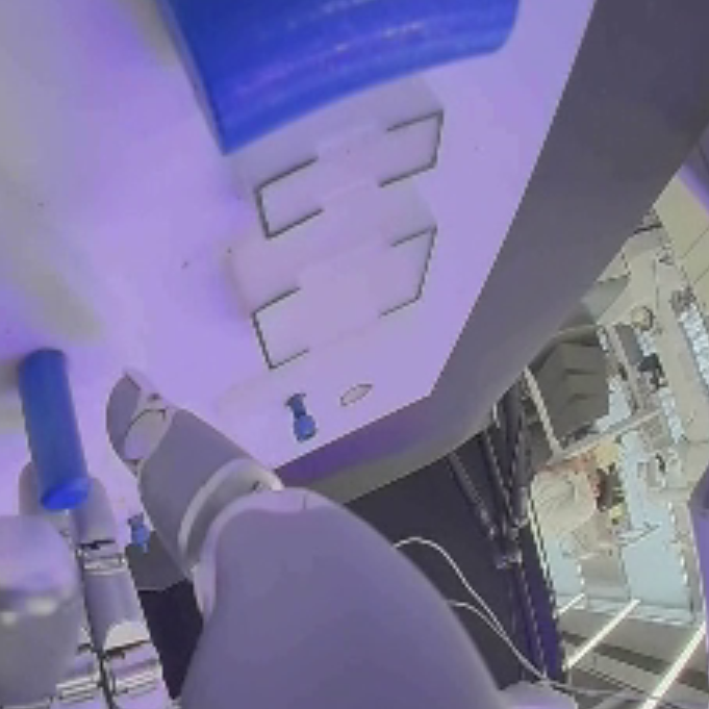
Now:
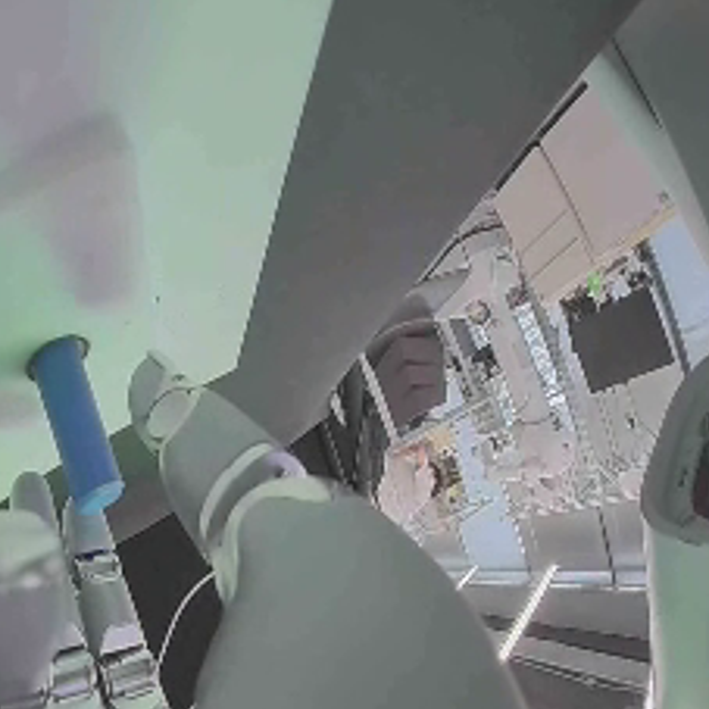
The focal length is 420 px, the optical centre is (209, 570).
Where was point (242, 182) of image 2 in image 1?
[450, 311]
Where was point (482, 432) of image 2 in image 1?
[649, 449]
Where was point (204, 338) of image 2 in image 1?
[417, 379]
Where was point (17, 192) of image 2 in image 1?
[367, 329]
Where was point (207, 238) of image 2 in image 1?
[430, 335]
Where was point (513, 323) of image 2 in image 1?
[679, 330]
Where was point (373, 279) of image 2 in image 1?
[522, 335]
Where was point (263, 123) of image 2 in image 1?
[463, 289]
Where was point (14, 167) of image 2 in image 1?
[370, 321]
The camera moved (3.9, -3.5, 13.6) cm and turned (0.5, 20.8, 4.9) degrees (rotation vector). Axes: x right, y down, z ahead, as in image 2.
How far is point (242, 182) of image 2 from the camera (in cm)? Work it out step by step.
Same point in image 1: (450, 311)
Lens distortion: too large to triangulate
Estimated depth ≈ 10.4 cm
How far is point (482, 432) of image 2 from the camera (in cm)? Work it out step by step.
Same point in image 1: (649, 449)
Lens distortion: too large to triangulate
Estimated depth ≈ 287.6 cm
